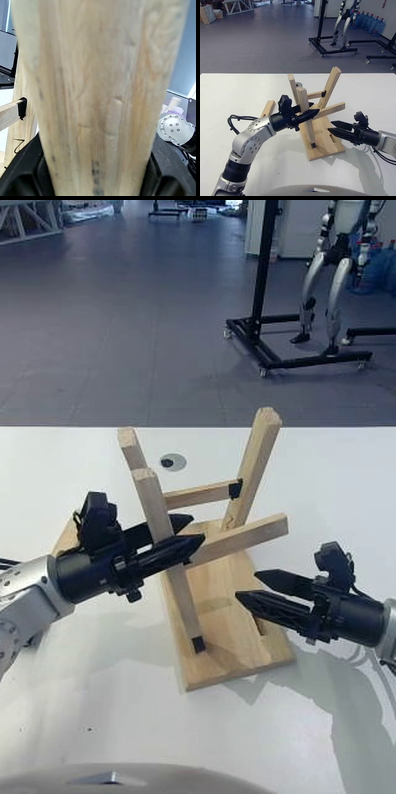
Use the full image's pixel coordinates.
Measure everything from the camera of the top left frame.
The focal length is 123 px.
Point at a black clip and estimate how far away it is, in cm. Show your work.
Position in the image: (22, 108)
Edges: (21, 97), (21, 120)
Apparent size = 120 - 97 = 23 px
Actual size ≈ 3.4 cm
Distance from the camera = focal length * actual size / apparent size = 123 * 3.4 / 23 = 18.2 cm
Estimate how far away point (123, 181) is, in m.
0.06
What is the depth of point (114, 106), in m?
0.05
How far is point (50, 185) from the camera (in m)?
0.06
